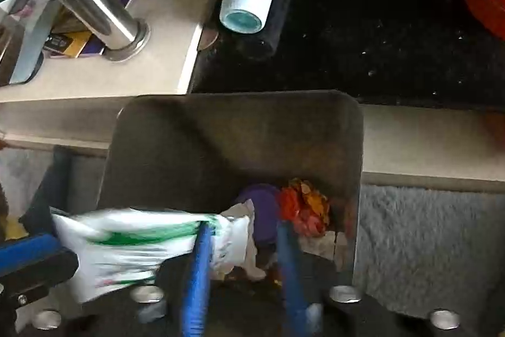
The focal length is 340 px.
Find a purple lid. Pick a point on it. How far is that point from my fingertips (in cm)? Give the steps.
Where the fingertips would meet: pixel (244, 242), depth ≈ 12.9 cm
Purple lid: pixel (262, 194), depth ≈ 39.6 cm
Ahead = object depth - fingertip depth = 39.6 - 12.9 = 26.7 cm
Right of the fingertips ≈ 2.4 cm
Down from the fingertips ≈ 1.6 cm
Distance = √(ahead² + right² + down²) = √(26.7² + 2.4² + 1.6²) = 26.9 cm
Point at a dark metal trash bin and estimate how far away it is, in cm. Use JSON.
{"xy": [156, 137], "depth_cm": 28.6}
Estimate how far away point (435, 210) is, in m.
0.364
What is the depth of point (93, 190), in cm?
52.4
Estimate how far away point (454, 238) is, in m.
0.345
